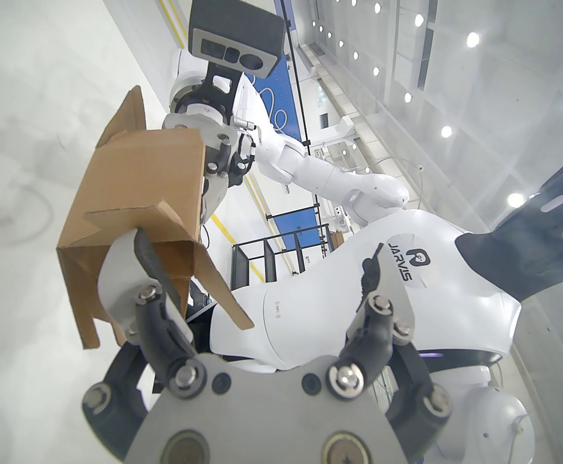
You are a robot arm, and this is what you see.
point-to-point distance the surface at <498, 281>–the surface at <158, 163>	1.6 ft.
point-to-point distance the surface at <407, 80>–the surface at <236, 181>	17.0 ft.
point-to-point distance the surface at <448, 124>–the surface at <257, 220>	11.7 ft.
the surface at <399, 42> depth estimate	11.5 ft.
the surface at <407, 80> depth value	12.1 ft.
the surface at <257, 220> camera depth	12.3 ft.
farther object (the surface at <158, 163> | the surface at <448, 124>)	The surface at <448, 124>.
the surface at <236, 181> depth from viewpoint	0.7 ft.
